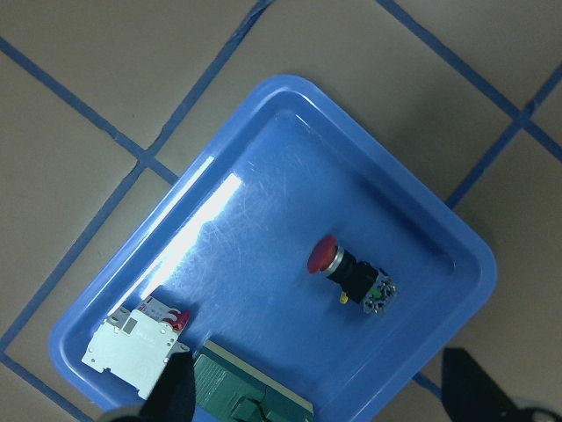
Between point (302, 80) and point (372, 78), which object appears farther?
point (372, 78)

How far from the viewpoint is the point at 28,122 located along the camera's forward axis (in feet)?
1.183

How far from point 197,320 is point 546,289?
1.083 ft

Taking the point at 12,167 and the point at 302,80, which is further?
the point at 12,167

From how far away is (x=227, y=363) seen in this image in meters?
0.367

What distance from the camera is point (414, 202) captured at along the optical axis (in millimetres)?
347

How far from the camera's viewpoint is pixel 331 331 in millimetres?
384

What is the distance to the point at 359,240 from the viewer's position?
1.230ft

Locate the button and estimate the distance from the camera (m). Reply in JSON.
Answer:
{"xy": [350, 273], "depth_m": 0.346}

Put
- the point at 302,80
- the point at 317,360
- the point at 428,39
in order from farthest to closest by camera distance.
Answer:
the point at 317,360 → the point at 428,39 → the point at 302,80

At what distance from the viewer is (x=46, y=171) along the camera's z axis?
1.200 feet

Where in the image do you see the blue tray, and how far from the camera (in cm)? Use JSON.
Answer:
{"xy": [262, 113], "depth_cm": 34.3}

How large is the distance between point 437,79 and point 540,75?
9.1cm

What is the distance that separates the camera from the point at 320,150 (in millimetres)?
365

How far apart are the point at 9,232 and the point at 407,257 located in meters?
0.367

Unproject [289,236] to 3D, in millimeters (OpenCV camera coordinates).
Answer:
(5, 22, 374)

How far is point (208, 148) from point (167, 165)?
54 millimetres

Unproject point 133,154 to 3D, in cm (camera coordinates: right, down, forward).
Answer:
(-13.4, -5.2, 36.5)

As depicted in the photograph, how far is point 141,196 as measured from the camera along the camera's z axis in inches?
14.54
